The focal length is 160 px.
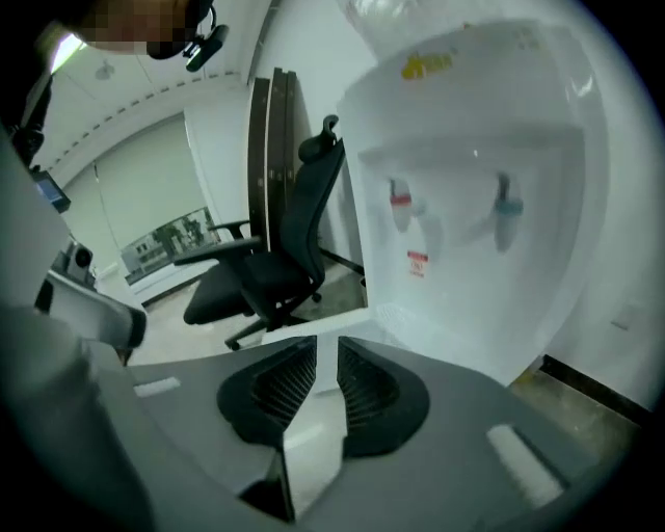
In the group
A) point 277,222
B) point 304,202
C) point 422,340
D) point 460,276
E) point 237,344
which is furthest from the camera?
point 277,222

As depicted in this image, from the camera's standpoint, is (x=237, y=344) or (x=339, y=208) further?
(x=339, y=208)

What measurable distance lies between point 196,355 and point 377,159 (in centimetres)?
129.4

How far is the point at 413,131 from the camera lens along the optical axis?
11.9cm

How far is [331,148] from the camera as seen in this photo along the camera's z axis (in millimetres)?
566

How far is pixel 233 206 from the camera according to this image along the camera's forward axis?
1850 mm

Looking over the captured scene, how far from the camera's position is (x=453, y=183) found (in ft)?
0.401

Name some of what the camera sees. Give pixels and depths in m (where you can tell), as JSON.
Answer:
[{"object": "black office chair", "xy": [271, 271], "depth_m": 0.586}, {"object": "white water dispenser", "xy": [468, 209]}]

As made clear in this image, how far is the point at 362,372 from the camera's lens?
7.4cm

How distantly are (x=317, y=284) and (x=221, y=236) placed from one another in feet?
6.568

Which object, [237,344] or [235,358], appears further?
[237,344]

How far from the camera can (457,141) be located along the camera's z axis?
9.7 centimetres

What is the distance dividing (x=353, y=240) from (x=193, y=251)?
94.2cm

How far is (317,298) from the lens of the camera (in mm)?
1041

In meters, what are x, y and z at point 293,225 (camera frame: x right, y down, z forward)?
(-0.172, -0.160, 0.696)

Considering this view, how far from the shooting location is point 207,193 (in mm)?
1654

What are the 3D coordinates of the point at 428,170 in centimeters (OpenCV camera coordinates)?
(10.2, -9.5, 13.6)

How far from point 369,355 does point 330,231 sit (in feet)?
4.239
